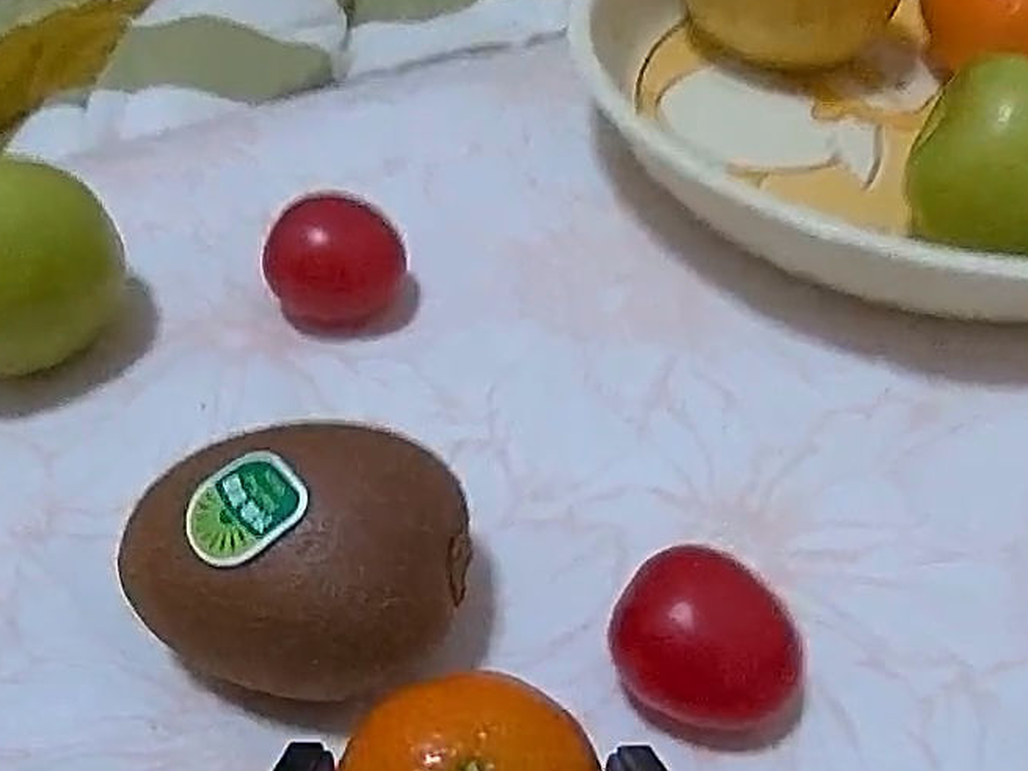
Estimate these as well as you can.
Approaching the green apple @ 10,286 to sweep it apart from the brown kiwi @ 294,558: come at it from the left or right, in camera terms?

Right.

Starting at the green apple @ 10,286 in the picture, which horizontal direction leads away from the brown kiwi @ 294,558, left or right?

Left.

